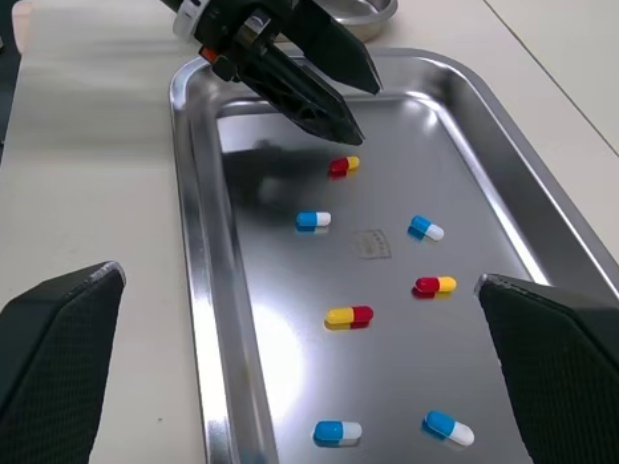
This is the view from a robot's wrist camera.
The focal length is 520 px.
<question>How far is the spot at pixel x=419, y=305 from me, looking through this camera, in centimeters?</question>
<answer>26.1 cm.</answer>
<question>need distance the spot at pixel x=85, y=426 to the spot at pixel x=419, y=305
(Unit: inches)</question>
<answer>8.1 in.</answer>
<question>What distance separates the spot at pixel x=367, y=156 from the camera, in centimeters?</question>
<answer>32.5 cm.</answer>
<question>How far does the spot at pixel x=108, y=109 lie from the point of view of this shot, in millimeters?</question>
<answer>321 mm.</answer>
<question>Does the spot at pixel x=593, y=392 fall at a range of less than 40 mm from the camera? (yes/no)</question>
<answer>No.</answer>
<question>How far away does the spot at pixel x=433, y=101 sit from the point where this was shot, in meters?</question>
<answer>0.363 m.</answer>
